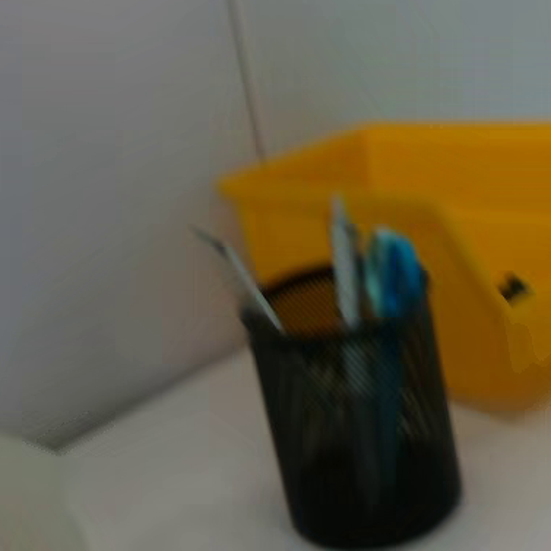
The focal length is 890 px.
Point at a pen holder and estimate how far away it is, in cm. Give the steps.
Location: (355, 405)
Endpoints: (270, 427), (442, 385)
Size in pixels = √((442 - 270)² + (427 - 385)²) = 177 px
Physical size ≈ 7.5 cm
Depth = focal length · physical size / size in pixels = 890 · 7.5 / 177 = 37.7 cm
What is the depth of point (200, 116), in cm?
57.0
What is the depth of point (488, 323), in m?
0.429
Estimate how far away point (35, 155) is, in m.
0.502
